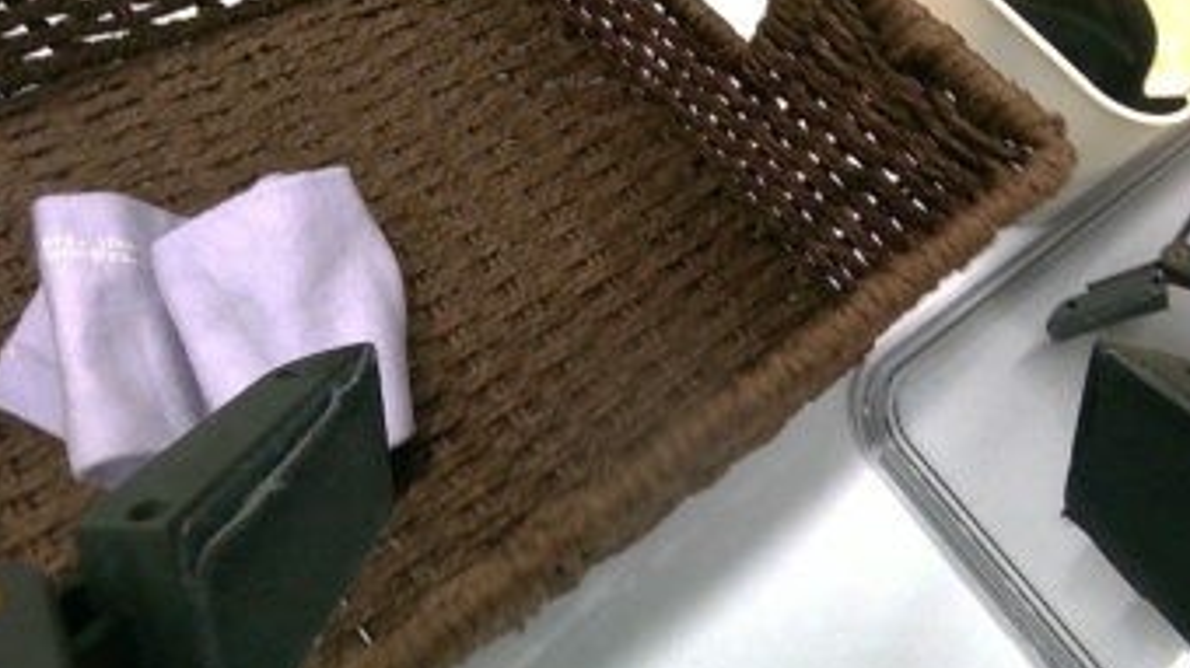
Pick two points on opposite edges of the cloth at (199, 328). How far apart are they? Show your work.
Real size ≈ 11.7 cm
Opposite edges: (3, 348), (404, 308)
Apparent size = √((404 − 3)² + (348 − 308)²) = 403 px
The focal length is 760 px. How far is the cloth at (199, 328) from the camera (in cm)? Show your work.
Depth = focal length × real size ÷ apparent size = 760 × 11.7 ÷ 403 = 22.1 cm
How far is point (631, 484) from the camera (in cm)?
13.0
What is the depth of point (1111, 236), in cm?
32.1
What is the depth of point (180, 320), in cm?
20.5
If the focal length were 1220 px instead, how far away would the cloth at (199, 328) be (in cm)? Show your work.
Depth = focal length × real size ÷ apparent size = 1220 × 11.7 ÷ 403 = 35.4 cm
